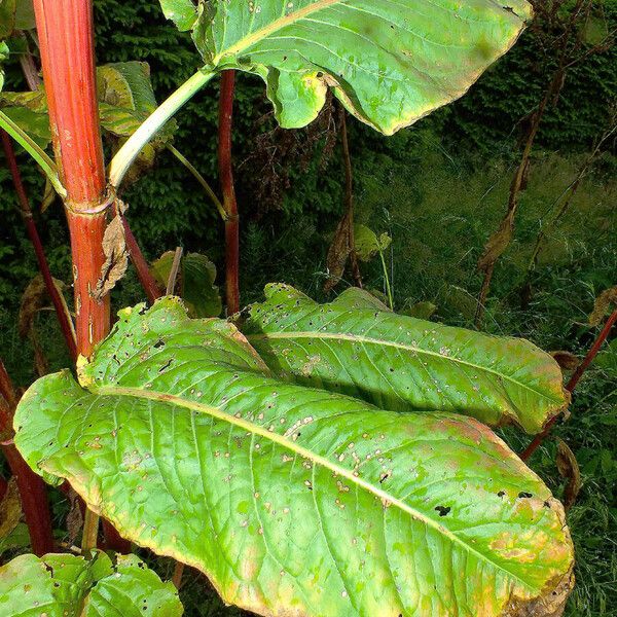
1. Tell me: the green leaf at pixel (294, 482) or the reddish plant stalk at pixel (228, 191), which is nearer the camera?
The green leaf
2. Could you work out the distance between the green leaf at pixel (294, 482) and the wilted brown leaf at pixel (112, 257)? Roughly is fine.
126 millimeters
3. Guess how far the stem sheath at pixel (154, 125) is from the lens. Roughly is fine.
419 millimeters
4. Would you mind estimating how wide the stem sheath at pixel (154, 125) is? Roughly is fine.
7 millimeters
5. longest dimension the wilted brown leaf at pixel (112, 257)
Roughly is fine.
42 millimeters
